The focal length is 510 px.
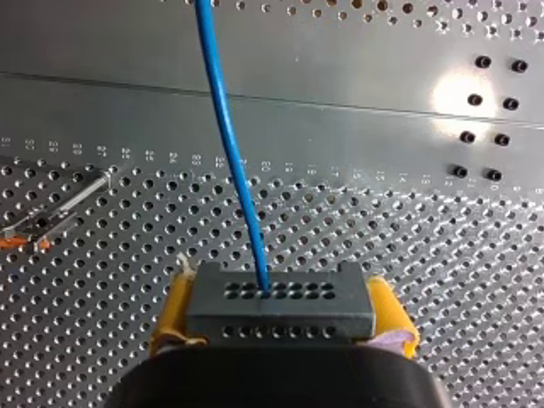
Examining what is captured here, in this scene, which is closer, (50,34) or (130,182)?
(50,34)

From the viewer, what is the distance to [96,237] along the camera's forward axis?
1.503ft

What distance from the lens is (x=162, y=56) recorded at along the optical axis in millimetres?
416

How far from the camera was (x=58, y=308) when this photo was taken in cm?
47.7

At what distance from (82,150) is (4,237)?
0.500 ft

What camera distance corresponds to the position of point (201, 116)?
1.410 ft

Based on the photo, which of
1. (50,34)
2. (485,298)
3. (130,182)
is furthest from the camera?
(485,298)

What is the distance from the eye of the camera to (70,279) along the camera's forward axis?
46.9 cm

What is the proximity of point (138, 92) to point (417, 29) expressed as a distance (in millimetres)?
230

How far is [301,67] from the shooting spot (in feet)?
1.375

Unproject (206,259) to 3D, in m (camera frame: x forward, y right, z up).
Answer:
(0.466, -0.060, -0.051)

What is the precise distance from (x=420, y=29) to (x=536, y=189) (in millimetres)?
173

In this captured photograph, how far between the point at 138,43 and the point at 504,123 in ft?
1.010

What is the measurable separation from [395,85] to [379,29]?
1.80 inches

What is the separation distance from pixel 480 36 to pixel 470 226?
0.161 metres

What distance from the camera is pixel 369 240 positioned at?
0.462 meters

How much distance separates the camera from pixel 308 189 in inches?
17.65

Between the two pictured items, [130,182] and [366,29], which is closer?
[366,29]

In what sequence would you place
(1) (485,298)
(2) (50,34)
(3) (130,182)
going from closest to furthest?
(2) (50,34) → (3) (130,182) → (1) (485,298)

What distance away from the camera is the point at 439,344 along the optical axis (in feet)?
1.614

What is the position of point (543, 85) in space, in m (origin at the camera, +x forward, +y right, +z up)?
(0.425, 0.222, 0.097)

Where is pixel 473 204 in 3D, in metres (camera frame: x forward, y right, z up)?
(0.453, 0.178, -0.001)

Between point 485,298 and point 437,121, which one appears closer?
point 437,121
